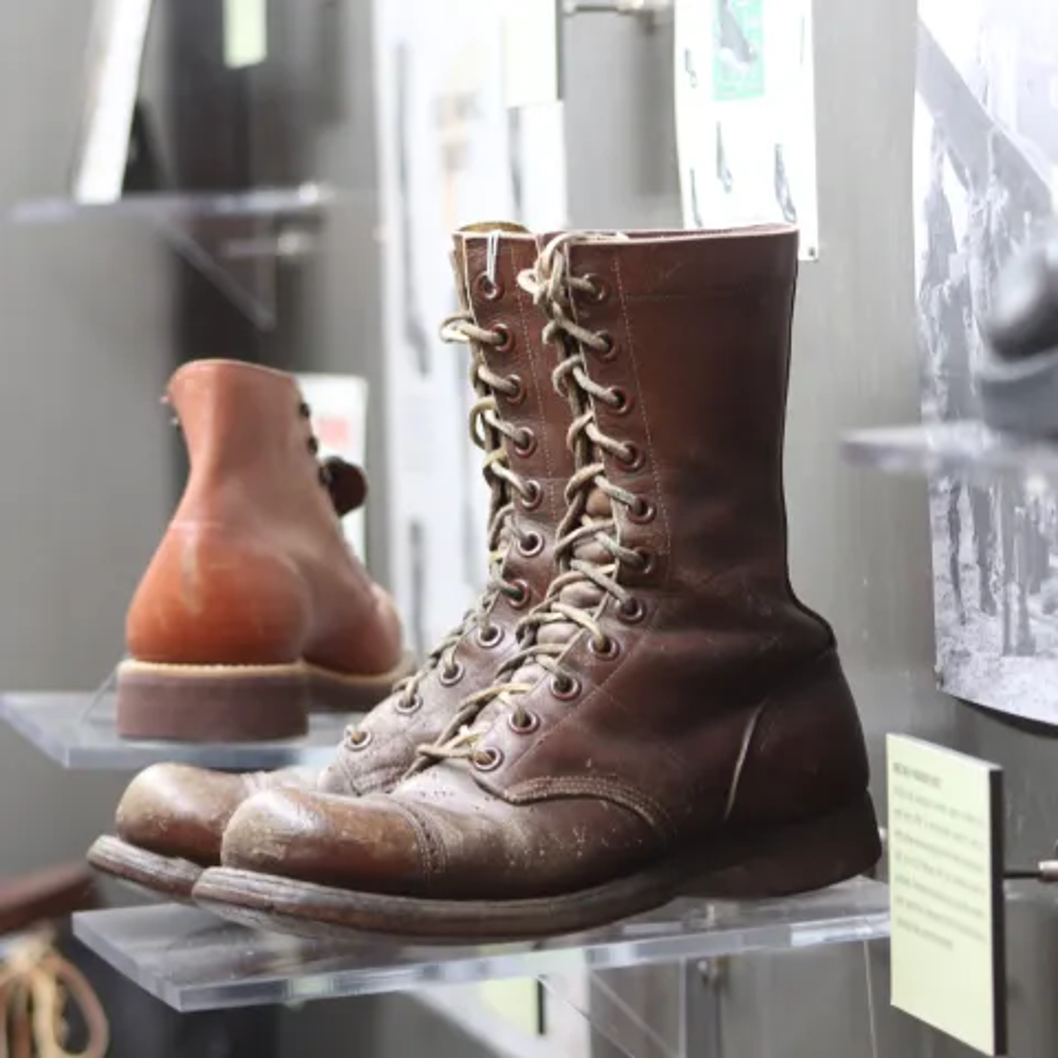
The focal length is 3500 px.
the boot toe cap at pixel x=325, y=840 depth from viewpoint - 130.1 centimeters
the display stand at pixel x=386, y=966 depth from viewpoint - 132.6 centimeters
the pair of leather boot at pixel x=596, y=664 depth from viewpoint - 136.5 centimeters
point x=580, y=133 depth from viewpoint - 185.8 centimeters
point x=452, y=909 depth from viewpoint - 131.6 centimeters
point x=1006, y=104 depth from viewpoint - 137.9 centimeters
